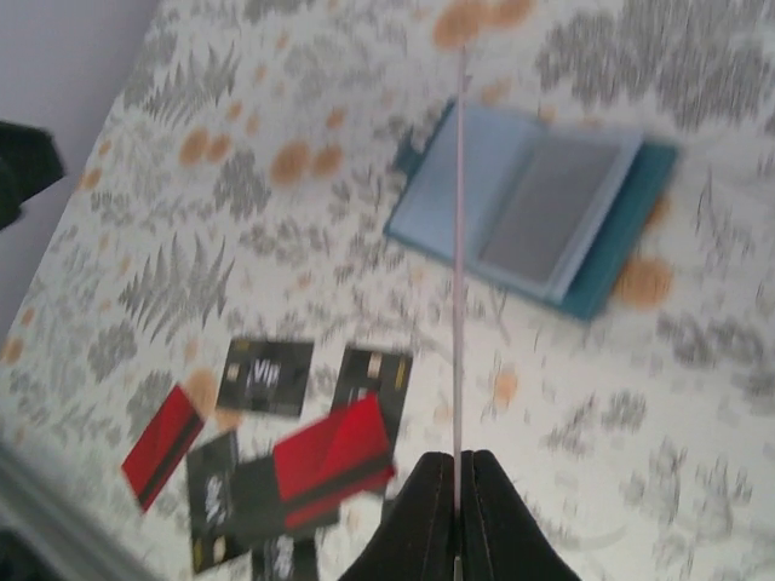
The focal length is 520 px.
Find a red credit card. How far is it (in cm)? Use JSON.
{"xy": [158, 453], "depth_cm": 39.7}
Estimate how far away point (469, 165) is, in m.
0.319
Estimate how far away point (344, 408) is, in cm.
32.4
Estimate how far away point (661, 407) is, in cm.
24.1
